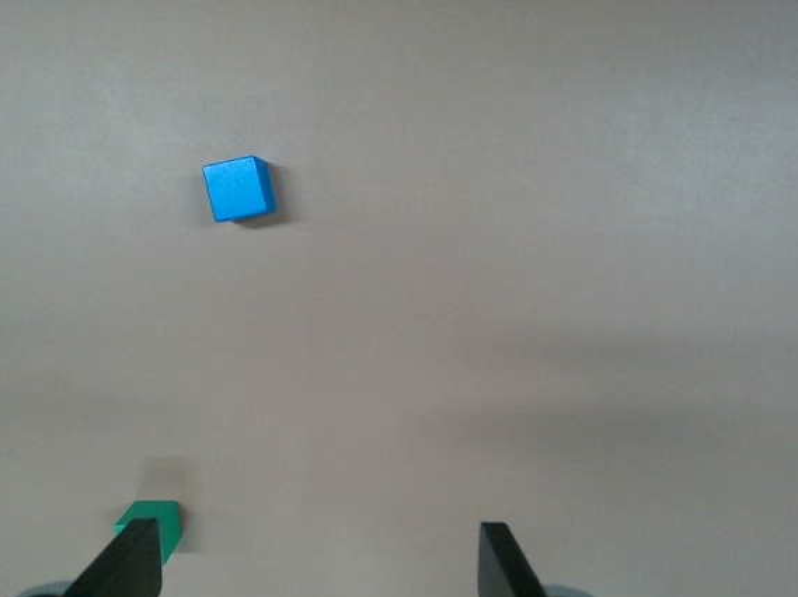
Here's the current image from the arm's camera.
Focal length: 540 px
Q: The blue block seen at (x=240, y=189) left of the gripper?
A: yes
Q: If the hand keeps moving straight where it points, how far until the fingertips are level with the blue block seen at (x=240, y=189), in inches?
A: 13.1in.
